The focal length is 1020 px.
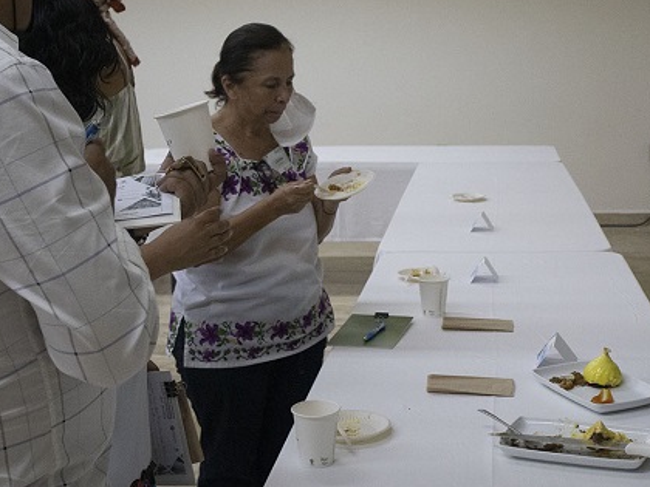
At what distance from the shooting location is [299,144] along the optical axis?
8.94ft

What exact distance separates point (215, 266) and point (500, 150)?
11.8 ft

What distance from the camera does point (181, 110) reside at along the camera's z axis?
226 centimetres

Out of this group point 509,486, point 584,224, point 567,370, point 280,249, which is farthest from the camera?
point 584,224

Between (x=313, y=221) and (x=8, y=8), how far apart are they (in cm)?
154

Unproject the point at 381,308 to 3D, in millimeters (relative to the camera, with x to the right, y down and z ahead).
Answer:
(149, 170, 2674)

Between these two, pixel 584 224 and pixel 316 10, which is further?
pixel 316 10

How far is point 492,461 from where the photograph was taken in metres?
1.70

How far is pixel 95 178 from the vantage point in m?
1.08

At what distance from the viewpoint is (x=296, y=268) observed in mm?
2549

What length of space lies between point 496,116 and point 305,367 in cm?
526

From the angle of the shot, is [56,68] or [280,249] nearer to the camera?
[56,68]

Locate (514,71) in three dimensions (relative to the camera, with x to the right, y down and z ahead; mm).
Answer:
(1404, -1274, 7419)

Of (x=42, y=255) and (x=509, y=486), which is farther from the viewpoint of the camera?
(x=509, y=486)

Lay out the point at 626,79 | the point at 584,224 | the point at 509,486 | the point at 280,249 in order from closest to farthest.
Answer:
the point at 509,486, the point at 280,249, the point at 584,224, the point at 626,79

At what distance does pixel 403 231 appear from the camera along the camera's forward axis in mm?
3687

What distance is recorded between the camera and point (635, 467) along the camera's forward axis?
63.3 inches

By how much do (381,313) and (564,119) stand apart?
5.25m

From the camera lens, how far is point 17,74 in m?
1.03

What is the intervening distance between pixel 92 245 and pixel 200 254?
812mm

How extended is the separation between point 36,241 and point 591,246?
2625mm

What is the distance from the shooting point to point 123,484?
1885 millimetres

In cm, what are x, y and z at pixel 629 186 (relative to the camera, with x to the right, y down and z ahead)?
(228, -43, 746)
